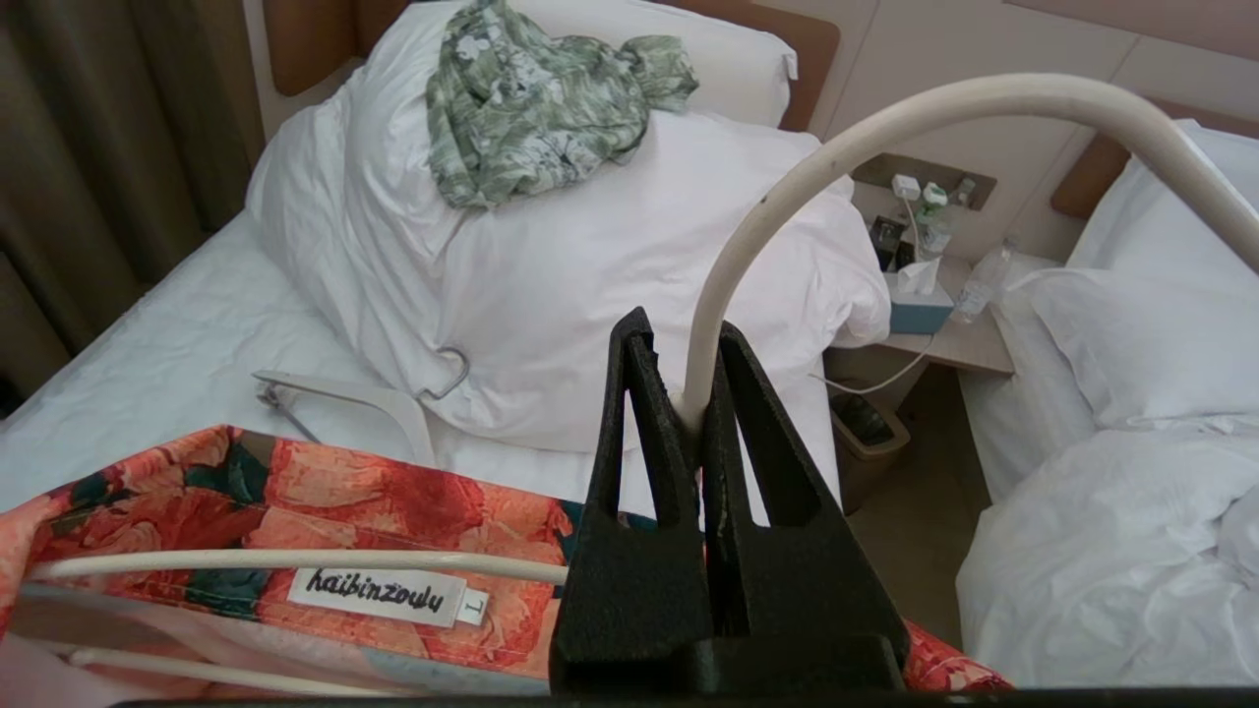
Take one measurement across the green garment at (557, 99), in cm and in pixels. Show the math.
True size ~ 39.1 cm
Endpoints: (427, 105), (687, 95)
Size in pixels = sqrt((687 - 427)**2 + (105 - 95)**2) = 260 px
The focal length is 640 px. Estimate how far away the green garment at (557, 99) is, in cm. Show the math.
Depth = focal length * true size / size in pixels = 640 * 39.1 / 260 = 96.2 cm
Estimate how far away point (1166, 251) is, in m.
1.433
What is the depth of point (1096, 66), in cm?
139.8
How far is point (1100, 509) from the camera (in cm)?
104.0
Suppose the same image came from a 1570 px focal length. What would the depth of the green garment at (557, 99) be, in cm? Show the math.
Depth = focal length * true size / size in pixels = 1570 * 39.1 / 260 = 236.1 cm
